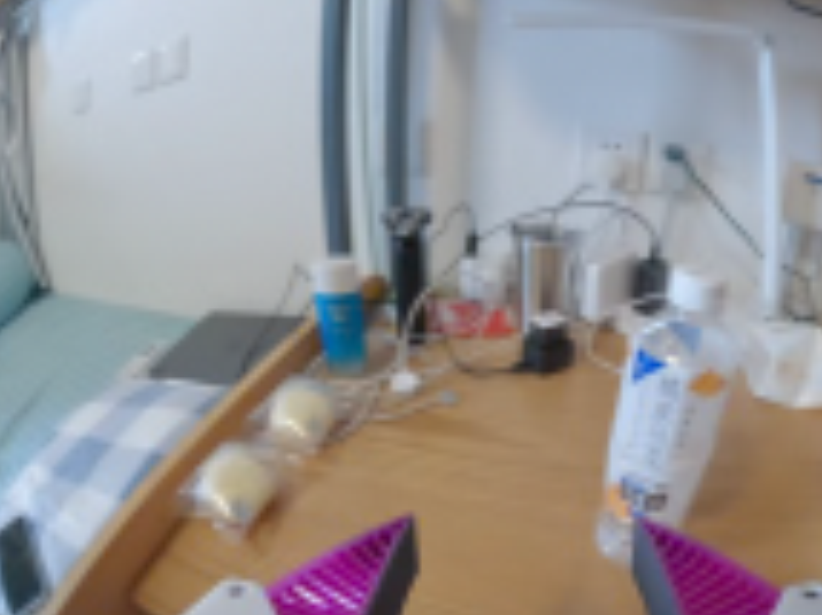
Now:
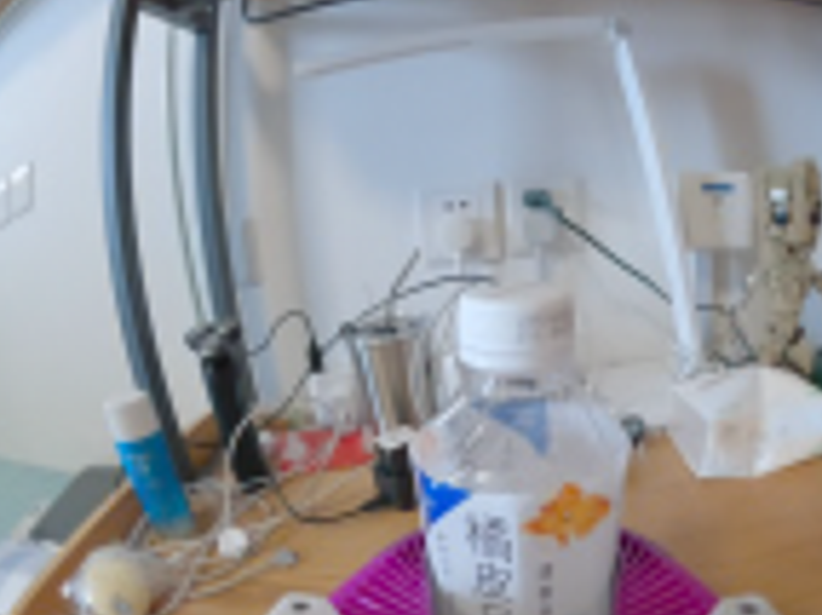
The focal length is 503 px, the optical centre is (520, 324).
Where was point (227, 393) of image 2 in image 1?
[412, 266]
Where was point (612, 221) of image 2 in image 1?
[730, 183]
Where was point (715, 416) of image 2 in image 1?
[777, 354]
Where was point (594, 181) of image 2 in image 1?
[723, 150]
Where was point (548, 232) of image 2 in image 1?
[680, 183]
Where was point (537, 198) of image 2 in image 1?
[675, 154]
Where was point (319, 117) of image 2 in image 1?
[503, 50]
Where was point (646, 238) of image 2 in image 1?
[754, 205]
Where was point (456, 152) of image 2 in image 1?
[618, 103]
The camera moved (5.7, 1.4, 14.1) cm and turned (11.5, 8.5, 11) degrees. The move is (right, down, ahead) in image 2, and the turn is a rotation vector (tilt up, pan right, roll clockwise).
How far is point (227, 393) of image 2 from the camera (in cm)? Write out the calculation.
Same point in image 1: (412, 266)
Lens distortion: too large to triangulate
Depth by eye ≈ 38.9 cm
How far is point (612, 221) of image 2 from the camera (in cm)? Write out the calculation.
Same point in image 1: (730, 183)
Lens distortion: too large to triangulate
Depth by eye ≈ 54.1 cm
